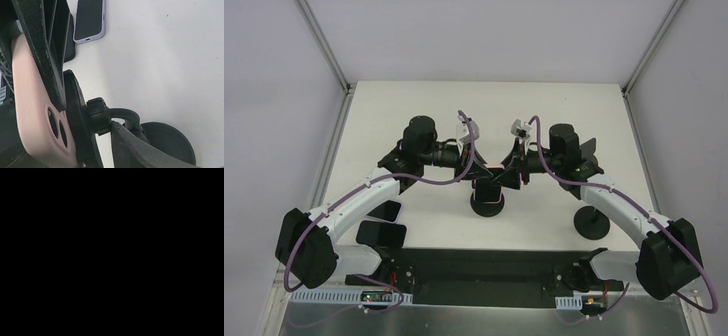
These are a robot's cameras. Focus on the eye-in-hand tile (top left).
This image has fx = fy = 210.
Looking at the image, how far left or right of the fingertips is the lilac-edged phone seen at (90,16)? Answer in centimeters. right: 2.1 cm
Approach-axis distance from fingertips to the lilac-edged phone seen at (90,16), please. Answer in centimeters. 38.4 cm
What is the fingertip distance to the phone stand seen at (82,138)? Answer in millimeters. 11 mm
